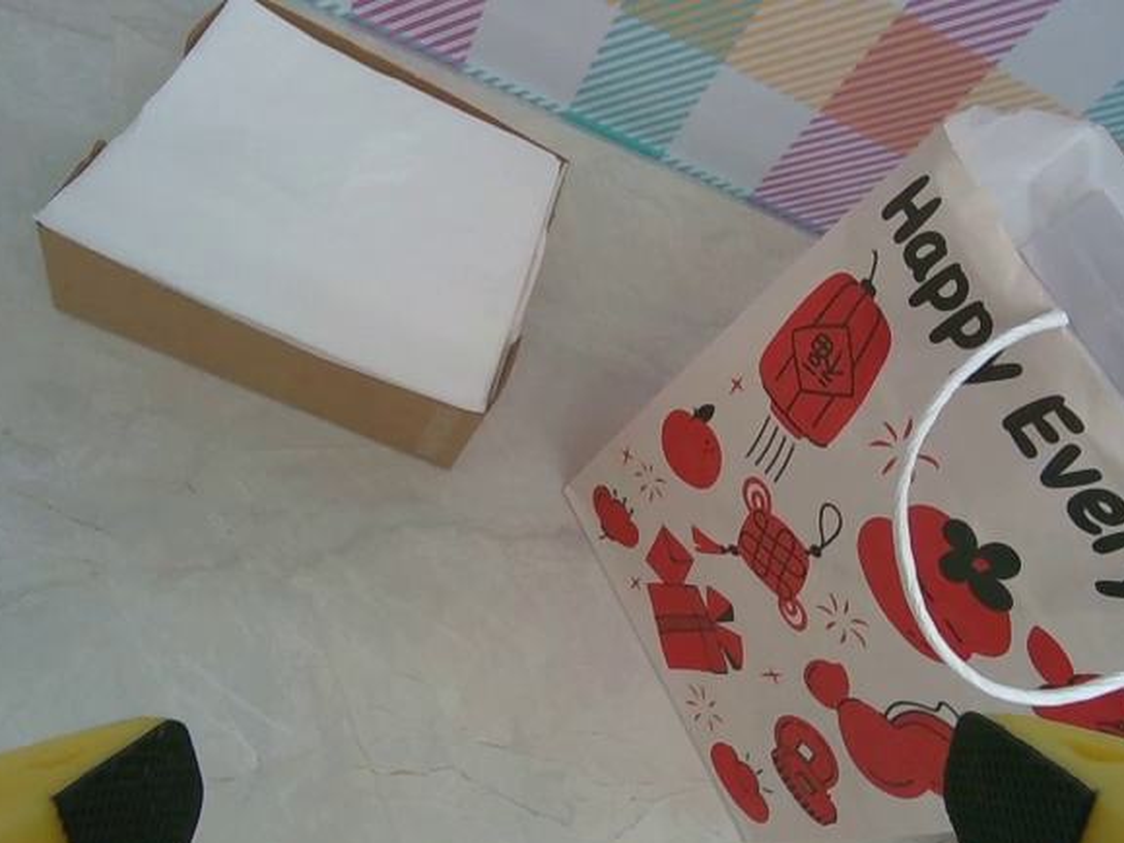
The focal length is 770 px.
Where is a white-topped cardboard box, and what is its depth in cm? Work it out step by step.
Position in the image: (307, 224)
Endpoints: (125, 134), (526, 302)
Size in the image = √((526 - 125)² + (302 - 134)²) = 435 px
Real size ≈ 20.3 cm
Distance = focal length × real size / size in the image = 770 × 20.3 / 435 = 35.9 cm
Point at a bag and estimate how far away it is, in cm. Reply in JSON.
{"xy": [812, 622], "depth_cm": 30.3}
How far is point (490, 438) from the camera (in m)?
0.427
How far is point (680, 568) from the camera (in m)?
0.367
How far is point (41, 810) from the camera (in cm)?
6.8
